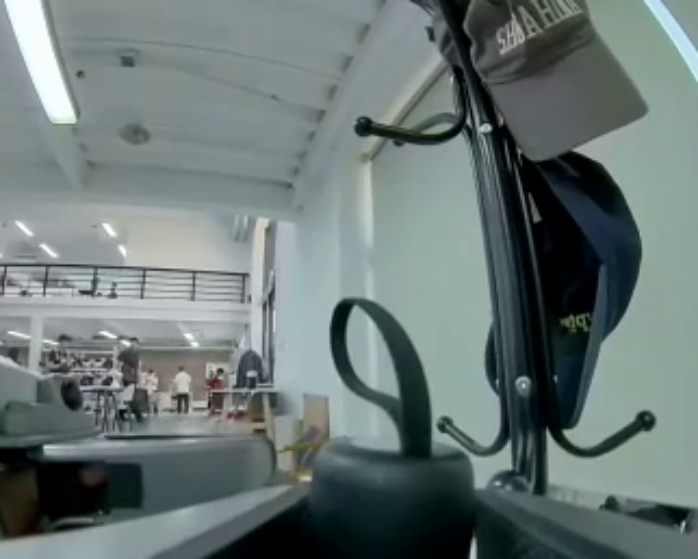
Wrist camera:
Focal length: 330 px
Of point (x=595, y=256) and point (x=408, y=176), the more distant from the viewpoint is point (x=408, y=176).
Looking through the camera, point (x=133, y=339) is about 3.24 m away.
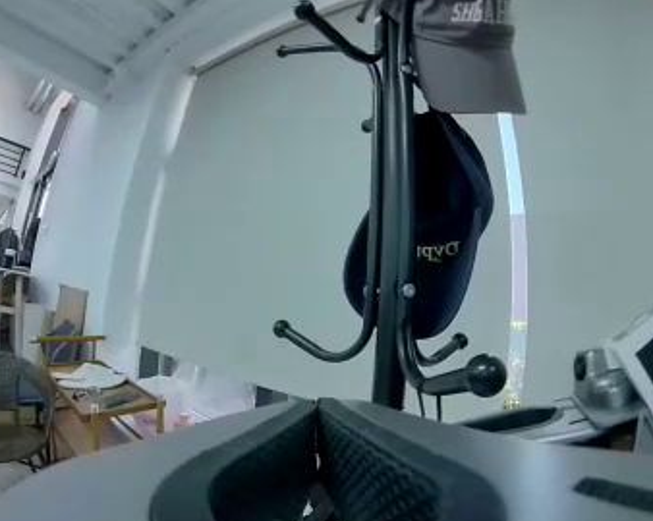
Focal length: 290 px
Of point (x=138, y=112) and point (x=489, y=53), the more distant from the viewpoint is point (x=138, y=112).
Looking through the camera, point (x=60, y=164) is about 2.33 m away.
